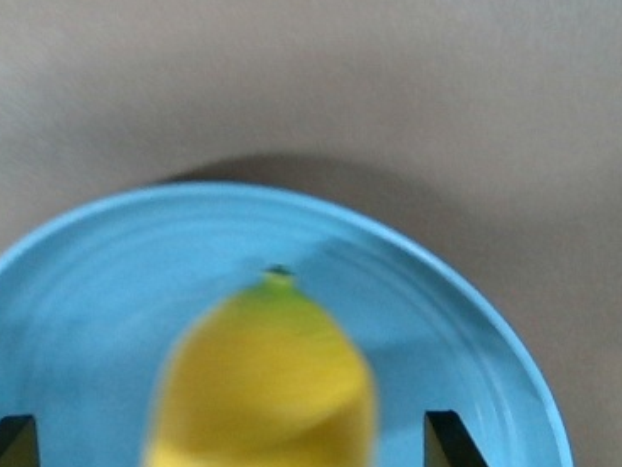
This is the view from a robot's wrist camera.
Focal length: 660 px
Please say whether the blue plate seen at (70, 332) lies to the right of the robot's hand.
[A] Yes
[B] No

B

Please find the distance between the lemon and the gripper's fingertips. Use mm.

9 mm

What forward distance along the gripper's axis separates the fingertips from the blue plate?
[A] 170 mm
[B] 116 mm
[C] 80 mm
[D] 55 mm

D

Teleop check: in the wrist view, should I jog up or down to line up with the blue plate, and how far in mm?

4 mm up

